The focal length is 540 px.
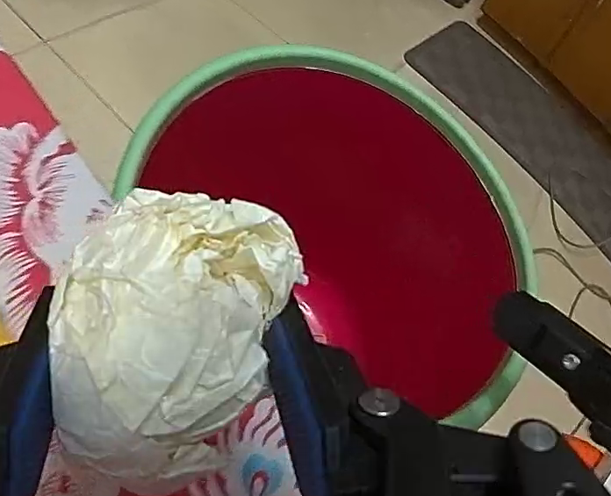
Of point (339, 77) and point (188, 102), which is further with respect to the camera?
point (339, 77)

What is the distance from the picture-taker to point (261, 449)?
7.36 inches

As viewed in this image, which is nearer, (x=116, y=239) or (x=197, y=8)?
(x=116, y=239)

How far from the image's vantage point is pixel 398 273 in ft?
1.395

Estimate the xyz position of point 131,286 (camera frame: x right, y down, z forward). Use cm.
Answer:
(-3.0, 0.7, 9.2)

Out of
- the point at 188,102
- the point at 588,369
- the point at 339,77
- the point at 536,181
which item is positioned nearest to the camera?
the point at 588,369

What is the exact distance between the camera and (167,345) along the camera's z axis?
0.089 metres

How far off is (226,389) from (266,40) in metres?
1.235

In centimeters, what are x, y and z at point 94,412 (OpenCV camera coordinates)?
(-3.5, 3.0, 8.6)

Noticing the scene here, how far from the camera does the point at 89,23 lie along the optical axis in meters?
1.034

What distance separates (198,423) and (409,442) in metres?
0.038

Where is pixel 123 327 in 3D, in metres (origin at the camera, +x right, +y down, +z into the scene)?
(-0.031, 0.014, 0.088)

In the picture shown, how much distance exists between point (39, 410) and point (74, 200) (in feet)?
0.478

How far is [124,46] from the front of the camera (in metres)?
1.035

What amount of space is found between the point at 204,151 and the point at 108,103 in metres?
0.712

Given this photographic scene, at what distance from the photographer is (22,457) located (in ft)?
0.219

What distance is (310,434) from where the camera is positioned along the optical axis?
0.256 feet

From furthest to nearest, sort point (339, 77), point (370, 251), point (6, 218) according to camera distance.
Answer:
point (370, 251)
point (339, 77)
point (6, 218)

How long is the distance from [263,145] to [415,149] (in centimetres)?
10.6

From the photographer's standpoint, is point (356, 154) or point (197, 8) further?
point (197, 8)

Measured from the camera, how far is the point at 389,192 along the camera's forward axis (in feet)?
1.303

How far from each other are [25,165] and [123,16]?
3.421ft

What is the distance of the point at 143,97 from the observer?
979 millimetres
